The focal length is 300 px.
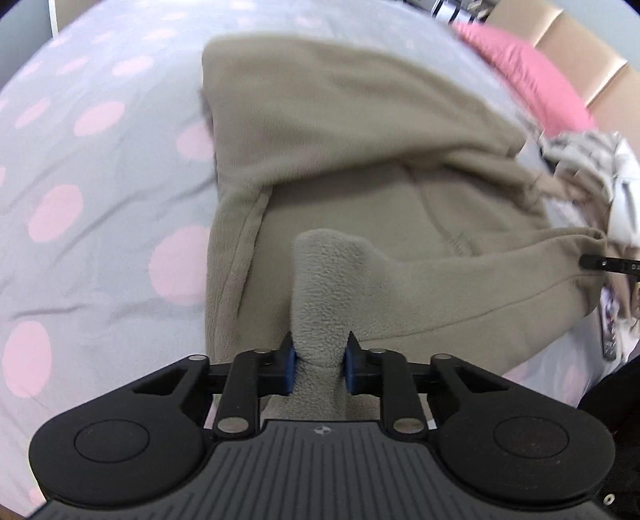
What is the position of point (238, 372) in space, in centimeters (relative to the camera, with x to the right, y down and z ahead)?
(-2.6, 3.3, 8.7)

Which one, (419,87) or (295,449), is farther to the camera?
(419,87)

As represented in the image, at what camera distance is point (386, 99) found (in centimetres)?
28.9

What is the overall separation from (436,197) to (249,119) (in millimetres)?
225

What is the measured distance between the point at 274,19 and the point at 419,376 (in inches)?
30.39

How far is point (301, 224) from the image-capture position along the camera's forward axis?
0.835 ft

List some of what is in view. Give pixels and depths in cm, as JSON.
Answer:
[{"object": "pink pillow", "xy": [532, 76], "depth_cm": 72.3}, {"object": "taupe fleece hoodie", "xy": [360, 159], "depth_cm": 25.9}]

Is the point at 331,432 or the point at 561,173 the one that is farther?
the point at 561,173

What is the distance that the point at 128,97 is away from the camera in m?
0.30

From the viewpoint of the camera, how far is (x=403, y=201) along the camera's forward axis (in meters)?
0.30

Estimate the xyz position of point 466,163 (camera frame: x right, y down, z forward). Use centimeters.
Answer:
(17.6, -12.6, 31.8)

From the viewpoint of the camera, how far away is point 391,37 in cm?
65.1

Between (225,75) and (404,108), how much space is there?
0.643 ft

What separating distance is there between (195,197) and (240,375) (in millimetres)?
215

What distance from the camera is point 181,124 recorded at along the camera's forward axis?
0.29 meters

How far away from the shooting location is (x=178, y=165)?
26.3 cm

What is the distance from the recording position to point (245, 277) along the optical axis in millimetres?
211

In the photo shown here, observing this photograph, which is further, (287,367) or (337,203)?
(337,203)
